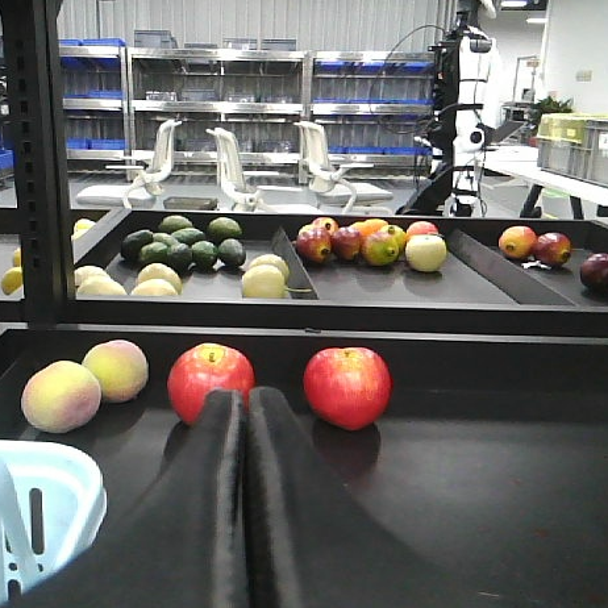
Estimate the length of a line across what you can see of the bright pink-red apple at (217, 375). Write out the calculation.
Physical span ≈ 9.5 cm
Edge pixels: (169, 394), (250, 363)
Span in the image = √((250 − 169)² + (394 − 363)²) = 87 px
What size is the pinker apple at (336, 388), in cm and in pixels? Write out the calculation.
Physical span ≈ 9.5 cm
Edge pixels: (304, 388), (391, 388)
Span in the image = 391 − 304 = 87 px
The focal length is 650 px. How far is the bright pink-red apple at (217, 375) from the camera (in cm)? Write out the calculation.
Distance from the camera = focal length × physical span / span in the image = 650 × 9.5 / 87 = 71.0 cm
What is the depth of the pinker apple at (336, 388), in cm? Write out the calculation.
Distance from the camera = focal length × physical span / span in the image = 650 × 9.5 / 87 = 71.0 cm
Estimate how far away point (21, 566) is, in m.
0.28
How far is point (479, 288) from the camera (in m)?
1.26
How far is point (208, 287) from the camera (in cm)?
122.9
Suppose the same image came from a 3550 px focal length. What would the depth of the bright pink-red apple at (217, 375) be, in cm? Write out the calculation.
Distance from the camera = focal length × physical span / span in the image = 3550 × 9.5 / 87 = 387.6 cm
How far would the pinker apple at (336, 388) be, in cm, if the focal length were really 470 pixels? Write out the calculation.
Distance from the camera = focal length × physical span / span in the image = 470 × 9.5 / 87 = 51.3 cm
